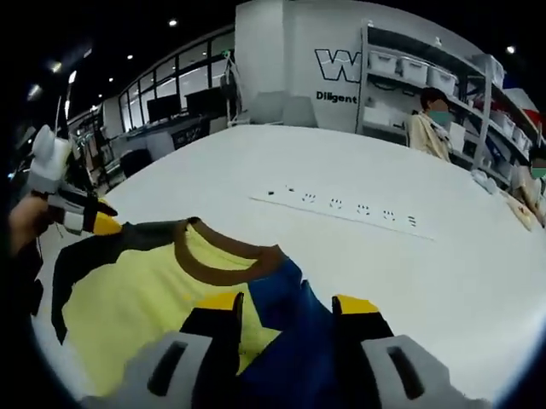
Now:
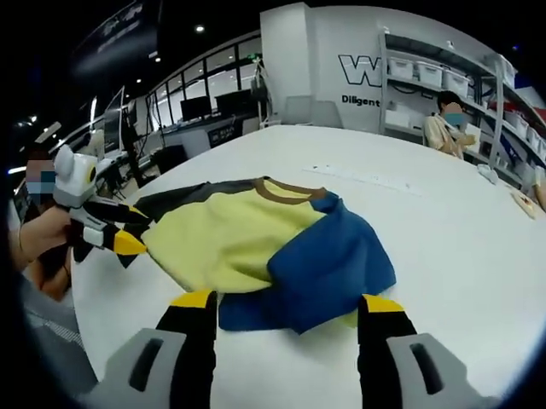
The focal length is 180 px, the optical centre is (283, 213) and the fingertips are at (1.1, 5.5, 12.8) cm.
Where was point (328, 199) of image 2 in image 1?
[282, 276]
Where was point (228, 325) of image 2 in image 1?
out of view
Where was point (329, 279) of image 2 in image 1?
out of view
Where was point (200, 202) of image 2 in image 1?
[110, 264]
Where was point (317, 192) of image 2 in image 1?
[267, 254]
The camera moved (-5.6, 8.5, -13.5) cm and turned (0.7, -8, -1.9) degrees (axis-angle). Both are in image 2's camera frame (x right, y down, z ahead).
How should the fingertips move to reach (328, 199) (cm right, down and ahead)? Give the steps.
In image 1: (282, 276)
Lens distortion: small
With the camera's turn undone = (282, 276) rotated by (-0.7, 8, 1.9) degrees = (305, 279)
Parallax in y = 279 - 199 = 80 px
Pixels from centre = 279 - 213 = 66 px
Depth = (focal length * move down - pixels from centre * move ahead) / parallax = (180 * 8.5 - 66 * (-13.5)) / 80 = (1530 - (-891)) / 80 = 2421 / 80 = 30.3 cm
Right of the camera ~ 7.7 cm
Down from the camera ~ -2.4 cm
From the fingertips = (right, down, depth) - fingertips = (7.7, -2.4, 30.3) - (1.1, 5.5, 12.8) = (6.6, -7.9, 17.5) cm
Between the fingers? no
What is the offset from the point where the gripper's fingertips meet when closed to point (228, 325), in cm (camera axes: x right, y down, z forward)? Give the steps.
In image 1: out of view, so can't triangulate
Depth ~ 14.2 cm
Right of the camera ~ -5.2 cm
Down from the camera ~ 10.8 cm
From the fingertips = (right, down, depth) - fingertips = (-5.2, 10.8, 14.2) - (1.1, 5.5, 12.8) = (-6.3, 5.3, 1.4) cm
Between the fingers? no
